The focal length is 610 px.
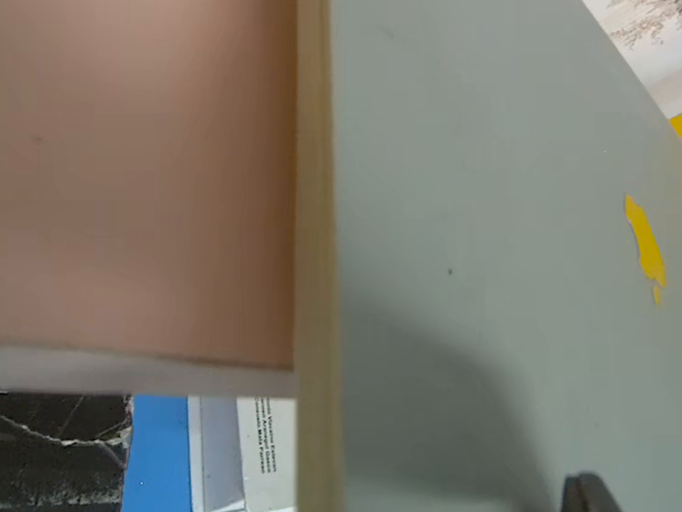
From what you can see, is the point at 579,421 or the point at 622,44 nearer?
the point at 579,421

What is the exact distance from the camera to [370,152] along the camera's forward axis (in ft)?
0.298

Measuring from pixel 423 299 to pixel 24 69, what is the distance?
2.29 inches

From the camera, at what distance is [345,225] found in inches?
3.27

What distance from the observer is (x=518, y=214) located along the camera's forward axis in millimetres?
121

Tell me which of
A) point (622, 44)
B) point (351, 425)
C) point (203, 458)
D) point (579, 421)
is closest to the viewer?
point (351, 425)

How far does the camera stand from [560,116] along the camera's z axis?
154 mm

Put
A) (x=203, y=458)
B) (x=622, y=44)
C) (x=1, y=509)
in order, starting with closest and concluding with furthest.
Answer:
(x=1, y=509)
(x=203, y=458)
(x=622, y=44)

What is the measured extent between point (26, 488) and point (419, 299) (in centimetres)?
27.5

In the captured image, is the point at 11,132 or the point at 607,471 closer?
the point at 11,132

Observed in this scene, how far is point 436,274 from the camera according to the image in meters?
0.095

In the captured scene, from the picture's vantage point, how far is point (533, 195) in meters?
0.128

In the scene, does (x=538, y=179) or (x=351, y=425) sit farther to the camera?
(x=538, y=179)

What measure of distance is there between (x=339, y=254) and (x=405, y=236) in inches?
0.58

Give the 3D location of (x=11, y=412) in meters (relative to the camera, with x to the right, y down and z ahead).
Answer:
(-0.137, 0.060, 0.316)

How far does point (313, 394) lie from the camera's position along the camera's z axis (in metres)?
0.077

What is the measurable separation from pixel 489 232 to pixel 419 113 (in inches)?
0.95

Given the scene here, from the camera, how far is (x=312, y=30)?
9.4 cm

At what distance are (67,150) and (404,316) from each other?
0.046 metres

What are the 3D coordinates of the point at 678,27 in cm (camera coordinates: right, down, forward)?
(26.1, -16.4, 41.9)

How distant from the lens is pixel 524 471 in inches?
3.87

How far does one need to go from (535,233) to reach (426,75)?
40 millimetres

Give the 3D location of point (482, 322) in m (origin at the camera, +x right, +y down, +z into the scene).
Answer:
(0.024, 0.010, 0.101)
